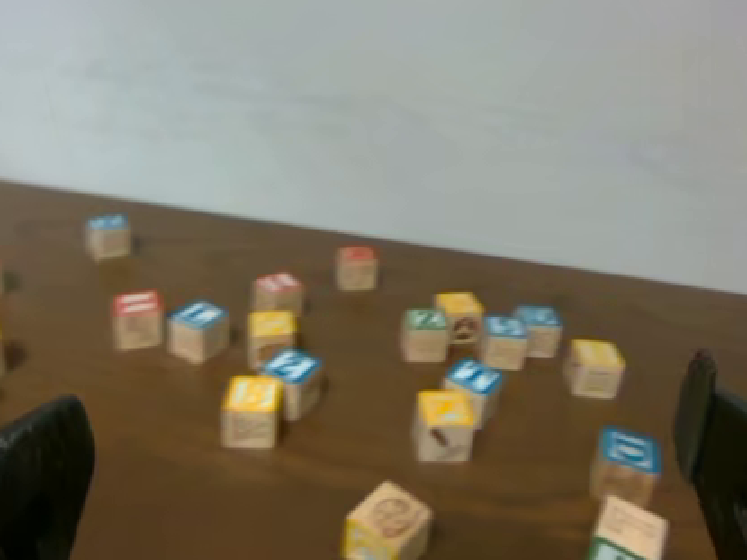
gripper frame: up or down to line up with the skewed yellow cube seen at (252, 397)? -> Down.
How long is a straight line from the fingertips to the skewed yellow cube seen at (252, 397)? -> Roughly 10.6 in.
